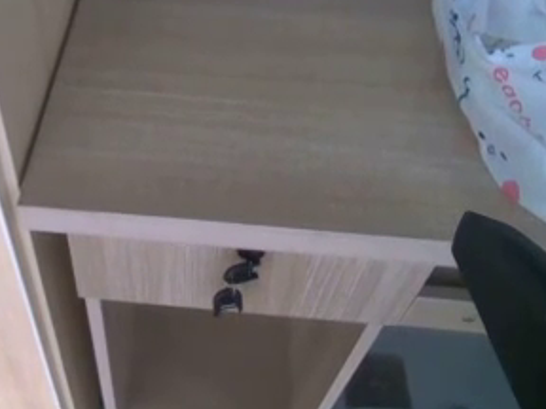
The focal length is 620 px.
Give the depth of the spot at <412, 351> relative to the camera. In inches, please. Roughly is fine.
48 inches
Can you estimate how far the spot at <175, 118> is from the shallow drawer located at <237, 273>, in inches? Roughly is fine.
5 inches
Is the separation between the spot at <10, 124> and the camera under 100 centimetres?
yes
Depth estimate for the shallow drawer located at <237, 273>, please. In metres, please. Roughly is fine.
0.49 metres
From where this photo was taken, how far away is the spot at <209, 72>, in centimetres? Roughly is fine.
56 centimetres
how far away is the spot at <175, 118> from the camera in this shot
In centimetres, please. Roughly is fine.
51 centimetres
